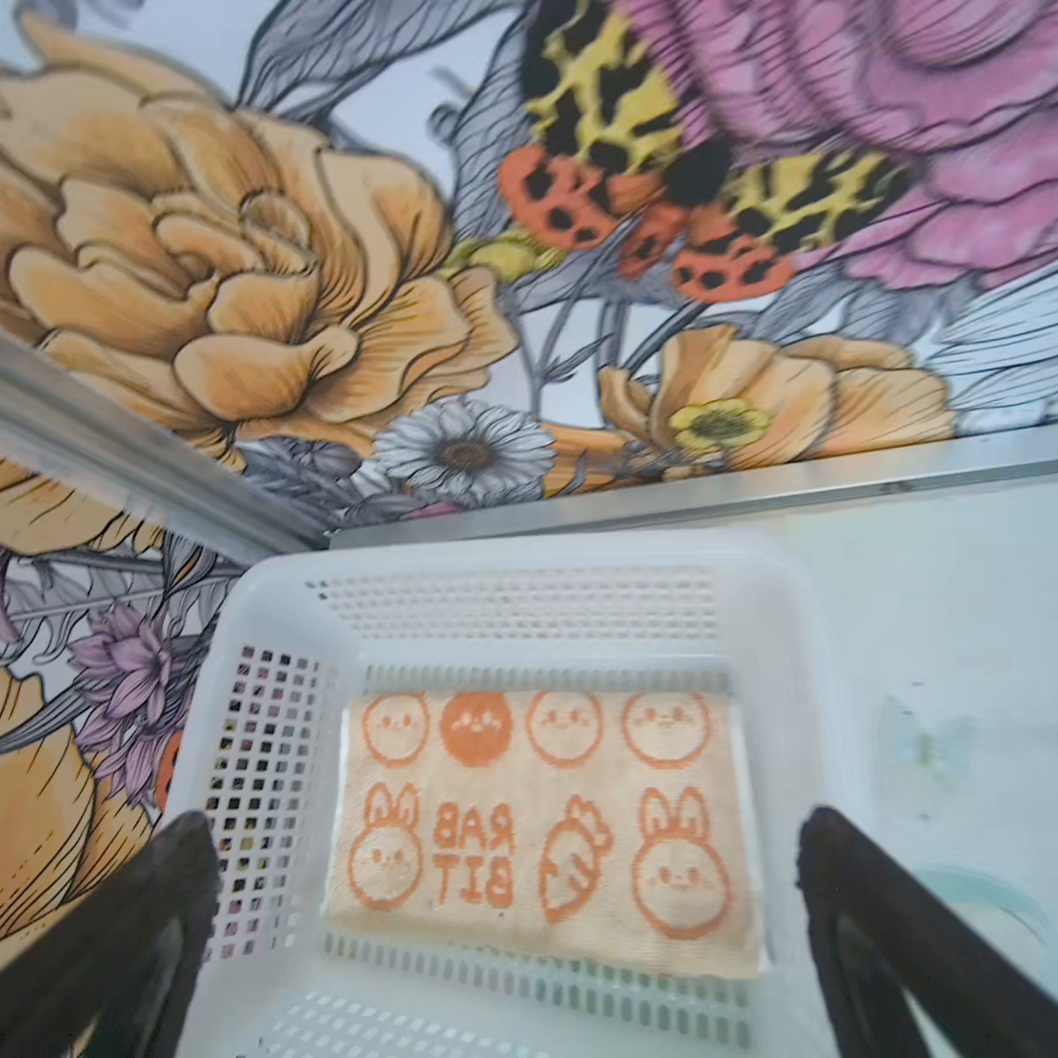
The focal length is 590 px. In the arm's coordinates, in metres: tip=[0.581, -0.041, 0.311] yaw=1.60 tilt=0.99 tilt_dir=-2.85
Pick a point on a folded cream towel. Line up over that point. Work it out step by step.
Folded cream towel: at (546, 825)
Going straight down, the gripper lands at: (685, 840)
Offset right in the image ≈ -0.078 m
Offset up in the image ≈ 0.007 m
Image right, in the arm's axes = (cos(yaw), sin(yaw)) = (cos(1.60), sin(1.60)) = (-0.029, 1.000)
Image up, in the arm's axes = (-sin(yaw), cos(yaw)) = (-1.000, -0.029)
Move = offset right * image right + offset up * image up = -0.078 * (-0.029, 1.000) + 0.007 * (-1.000, -0.029) = (-0.005, -0.078) m
Target = tip + move = (0.581, -0.041) + (-0.005, -0.078) = (0.576, -0.119) m
Distance to move = sqrt((-0.005)^2 + (-0.078)^2) = 0.078 m
Lined up before moving (within 0.02 m)? 0.078 >= 0.02, so no
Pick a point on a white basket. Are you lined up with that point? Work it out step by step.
White basket: at (812, 715)
Going straight down, the gripper lands at: (685, 840)
Offset right in the image ≈ 0.066 m
Offset up in the image ≈ 0.043 m
Image right, in the arm's axes = (cos(yaw), sin(yaw)) = (cos(1.60), sin(1.60)) = (-0.029, 1.000)
Image up, in the arm's axes = (-sin(yaw), cos(yaw)) = (-1.000, -0.029)
Move = offset right * image right + offset up * image up = 0.066 * (-0.029, 1.000) + 0.043 * (-1.000, -0.029) = (-0.045, 0.065) m
Target = tip + move = (0.581, -0.041) + (-0.045, 0.065) = (0.536, 0.024) m
Distance to move = sqrt((-0.045)^2 + 0.065^2) = 0.079 m
Lined up (within 0.02 m)? 0.079 >= 0.02, so no
